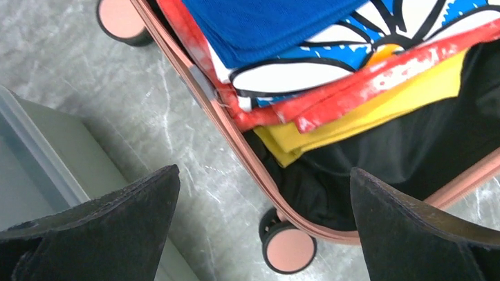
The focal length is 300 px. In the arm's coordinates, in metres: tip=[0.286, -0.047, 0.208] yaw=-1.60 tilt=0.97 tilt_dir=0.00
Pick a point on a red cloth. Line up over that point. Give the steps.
Red cloth: pixel (313, 109)
Spot straight below the gripper: (272, 167)
Error right in the image: about 0.034 m
Error up in the image: about 0.048 m
Image right, in the arm's axes = (cos(yaw), sin(yaw)) = (cos(-1.60), sin(-1.60)) = (-0.029, -1.000)
Image up, in the arm's axes = (-sin(yaw), cos(yaw)) = (1.000, -0.029)
Move = error right * image right + error up * image up = 0.034 * (-0.029, -1.000) + 0.048 * (1.000, -0.029) = (0.047, -0.035) m
Target = tip + move = (0.286, -0.047) + (0.047, -0.035) = (0.333, -0.082) m
Length of the move = sqrt(0.047^2 + (-0.035)^2) = 0.059 m
Lined up already (within 0.02 m)? 0.059 >= 0.02, so no
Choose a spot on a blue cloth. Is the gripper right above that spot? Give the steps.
Blue cloth: pixel (258, 10)
Spot straight below the gripper: (272, 167)
Error right in the image: about -0.009 m
Error up in the image: about 0.119 m
Image right, in the arm's axes = (cos(yaw), sin(yaw)) = (cos(-1.60), sin(-1.60)) = (-0.029, -1.000)
Image up, in the arm's axes = (-sin(yaw), cos(yaw)) = (1.000, -0.029)
Move = error right * image right + error up * image up = -0.009 * (-0.029, -1.000) + 0.119 * (1.000, -0.029) = (0.119, 0.006) m
Target = tip + move = (0.286, -0.047) + (0.119, 0.006) = (0.405, -0.041) m
Length of the move = sqrt(0.119^2 + 0.006^2) = 0.119 m
Lined up (within 0.02 m)? 0.119 >= 0.02, so no
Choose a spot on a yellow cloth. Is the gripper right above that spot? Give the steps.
Yellow cloth: pixel (433, 86)
Spot straight below the gripper: (272, 167)
Error right in the image: about 0.154 m
Error up in the image: about 0.079 m
Image right, in the arm's axes = (cos(yaw), sin(yaw)) = (cos(-1.60), sin(-1.60)) = (-0.029, -1.000)
Image up, in the arm's axes = (-sin(yaw), cos(yaw)) = (1.000, -0.029)
Move = error right * image right + error up * image up = 0.154 * (-0.029, -1.000) + 0.079 * (1.000, -0.029) = (0.075, -0.156) m
Target = tip + move = (0.286, -0.047) + (0.075, -0.156) = (0.361, -0.203) m
Length of the move = sqrt(0.075^2 + (-0.156)^2) = 0.173 m
Lined up (within 0.02 m)? 0.173 >= 0.02, so no
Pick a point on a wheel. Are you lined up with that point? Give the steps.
Wheel: pixel (122, 25)
Spot straight below the gripper: (272, 167)
Error right in the image: about -0.158 m
Error up in the image: about 0.143 m
Image right, in the arm's axes = (cos(yaw), sin(yaw)) = (cos(-1.60), sin(-1.60)) = (-0.029, -1.000)
Image up, in the arm's axes = (-sin(yaw), cos(yaw)) = (1.000, -0.029)
Move = error right * image right + error up * image up = -0.158 * (-0.029, -1.000) + 0.143 * (1.000, -0.029) = (0.148, 0.154) m
Target = tip + move = (0.286, -0.047) + (0.148, 0.154) = (0.434, 0.107) m
Length of the move = sqrt(0.148^2 + 0.154^2) = 0.214 m
Lined up (within 0.02 m)? 0.214 >= 0.02, so no
